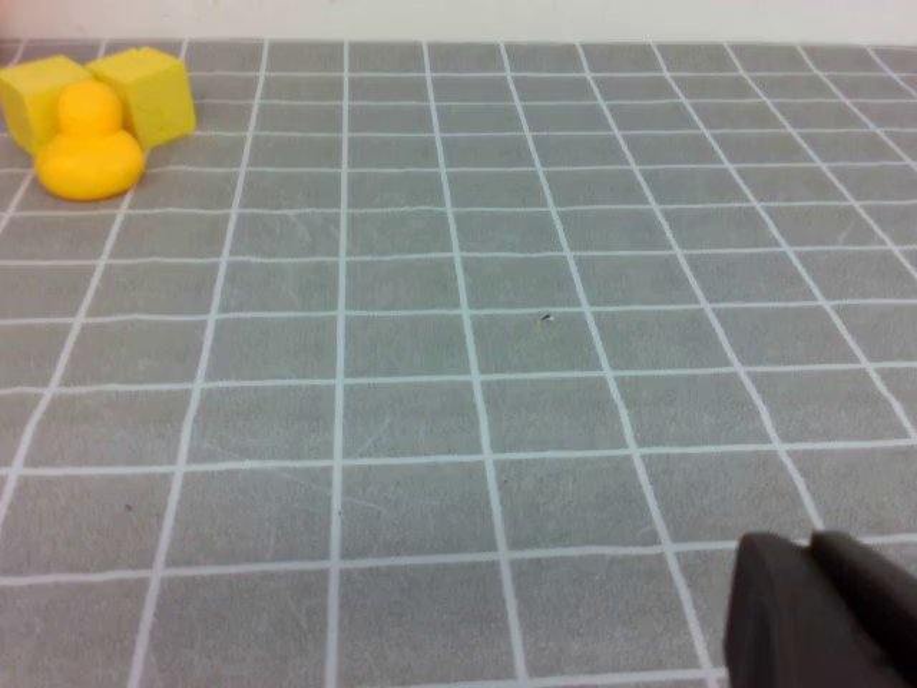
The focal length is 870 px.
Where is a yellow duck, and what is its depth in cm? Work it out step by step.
Pixel: (93, 161)
Opposite edges: (59, 96), (104, 196)
Span in the image = sqrt((104 - 59)^2 + (196 - 96)^2) = 110 px
Actual span ≈ 5.0 cm
Depth = focal length * actual span / span in the image = 870 * 5.0 / 110 = 39.5 cm
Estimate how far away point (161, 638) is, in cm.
23.6
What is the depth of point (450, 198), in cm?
42.5
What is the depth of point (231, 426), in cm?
29.8
